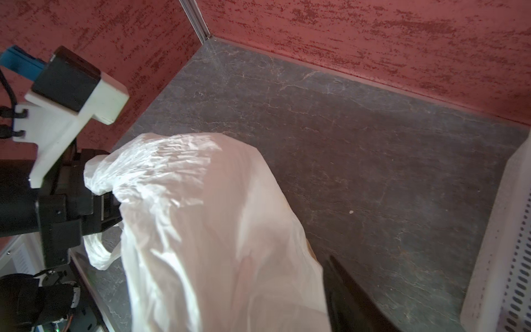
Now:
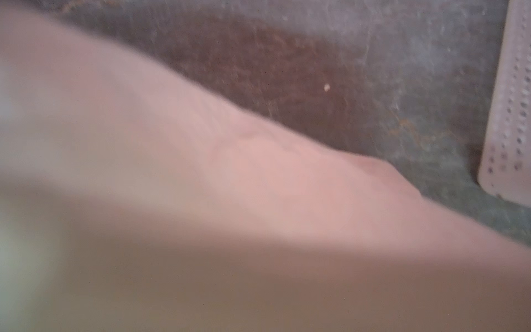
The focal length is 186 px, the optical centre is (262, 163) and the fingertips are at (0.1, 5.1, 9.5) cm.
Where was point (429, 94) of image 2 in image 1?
[427, 238]
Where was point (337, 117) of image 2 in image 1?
[354, 234]
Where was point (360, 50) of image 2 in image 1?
[378, 194]
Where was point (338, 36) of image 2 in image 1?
[364, 181]
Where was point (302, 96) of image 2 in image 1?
[334, 213]
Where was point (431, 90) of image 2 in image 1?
[428, 235]
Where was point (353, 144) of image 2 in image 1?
[362, 255]
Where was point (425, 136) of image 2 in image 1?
[420, 268]
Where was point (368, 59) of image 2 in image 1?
[383, 201]
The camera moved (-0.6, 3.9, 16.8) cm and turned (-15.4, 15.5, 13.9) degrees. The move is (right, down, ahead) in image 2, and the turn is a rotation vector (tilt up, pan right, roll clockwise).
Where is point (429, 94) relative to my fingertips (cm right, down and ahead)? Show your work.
Match in image 1: (427, 238)
Lens distortion: small
Without the rotation = (427, 238) rotated by (15.4, -15.5, -13.9) degrees = (354, 150)
Shift in x = 354 - 429 = -75 px
Pixels from centre = 354 - 262 = 92 px
Depth = (focal length × move right - pixels from centre × move ahead) / shift = (186 × (-0.6) - 92 × 16.8) / (-75) = (-111.6 - 1545.6) / (-75) = -1657.2 / (-75) = 22.1 cm
Right of the camera ≈ 20.0 cm
Down from the camera ≈ -7.6 cm
From the fingertips = (right, down, depth) - fingertips = (20.0, -7.6, 22.1) - (0.1, 5.1, 9.5) = (19.9, -12.7, 12.6) cm
Between the fingers? no
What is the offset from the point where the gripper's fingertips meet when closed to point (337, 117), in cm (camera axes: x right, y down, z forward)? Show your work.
Match in image 1: (354, 234)
Lens distortion: small, but non-square pixels can throw off triangulation
Estimated depth ≈ 21.8 cm
Right of the camera ≈ 8.8 cm
Down from the camera ≈ -4.9 cm
From the fingertips = (right, down, depth) - fingertips = (8.8, -4.9, 21.8) - (0.1, 5.1, 9.5) = (8.7, -10.0, 12.3) cm
Between the fingers? no
